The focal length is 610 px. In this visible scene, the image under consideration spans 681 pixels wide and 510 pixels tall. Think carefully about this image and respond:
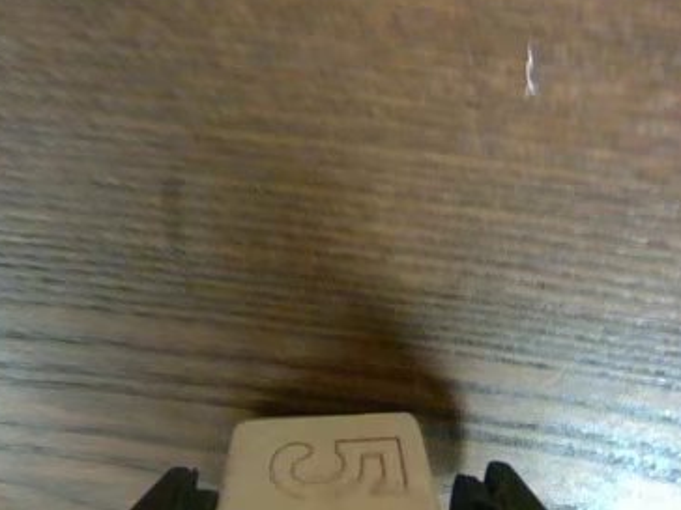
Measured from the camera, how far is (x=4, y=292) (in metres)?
0.096

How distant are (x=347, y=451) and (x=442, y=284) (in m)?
0.030

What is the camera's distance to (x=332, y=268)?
3.79 inches

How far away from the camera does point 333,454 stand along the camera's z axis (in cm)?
8.5

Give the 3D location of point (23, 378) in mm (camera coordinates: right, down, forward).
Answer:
(-54, 21, 99)

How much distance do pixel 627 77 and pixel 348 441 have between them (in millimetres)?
67

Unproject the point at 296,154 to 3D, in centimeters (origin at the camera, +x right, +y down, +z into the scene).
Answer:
(-0.7, -1.5, 9.2)

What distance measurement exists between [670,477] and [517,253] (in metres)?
0.049

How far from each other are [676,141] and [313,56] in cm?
5.5

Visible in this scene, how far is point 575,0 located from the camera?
8.9 cm

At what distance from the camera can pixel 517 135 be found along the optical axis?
0.093 meters

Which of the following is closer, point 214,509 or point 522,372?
point 214,509

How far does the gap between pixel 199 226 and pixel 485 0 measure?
0.175ft

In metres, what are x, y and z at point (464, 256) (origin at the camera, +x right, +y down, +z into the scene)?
(0.019, 0.000, 0.097)

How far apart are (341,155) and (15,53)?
0.051 m

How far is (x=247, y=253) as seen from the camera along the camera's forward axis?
0.313ft

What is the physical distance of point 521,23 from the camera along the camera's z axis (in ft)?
0.294

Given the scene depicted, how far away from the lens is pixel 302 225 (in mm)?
95

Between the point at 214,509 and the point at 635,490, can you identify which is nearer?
the point at 214,509

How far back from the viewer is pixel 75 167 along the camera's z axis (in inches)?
3.61
